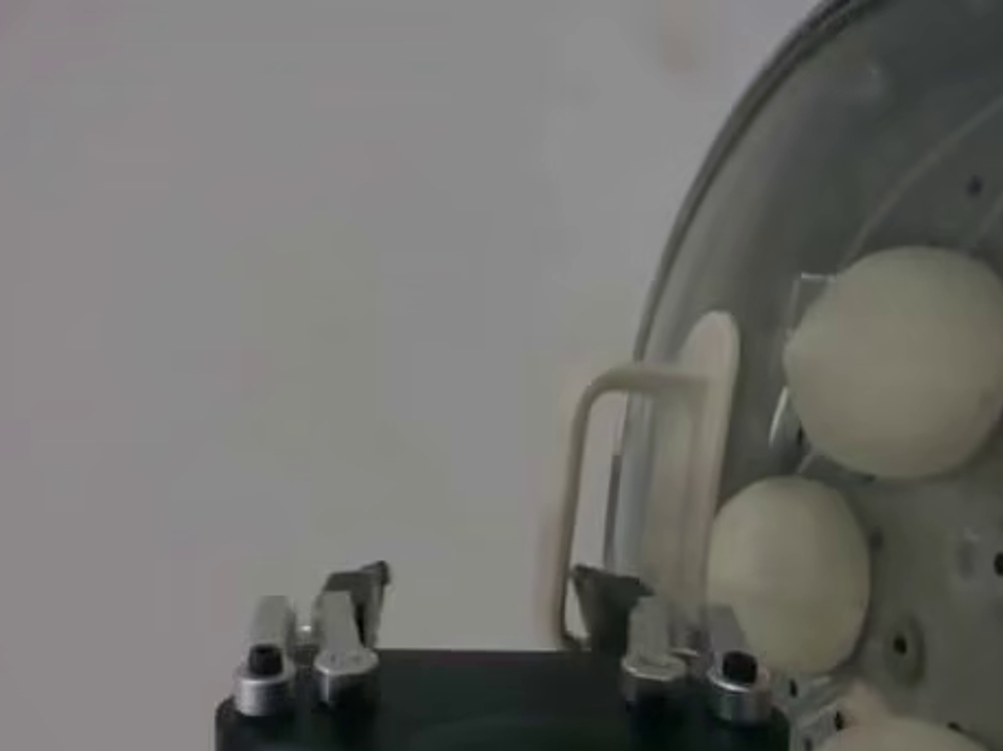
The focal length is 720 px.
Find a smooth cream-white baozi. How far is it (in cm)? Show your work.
Location: (901, 355)
Edges: (838, 461), (972, 259)
Apparent size = sqrt((972 - 838)^2 + (461 - 259)^2) = 242 px
Physical size: about 7.9 cm
Depth = focal length * physical size / apparent size = 720 * 7.9 / 242 = 23.5 cm
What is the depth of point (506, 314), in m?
0.567
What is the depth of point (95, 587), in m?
0.542
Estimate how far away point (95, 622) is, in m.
0.541
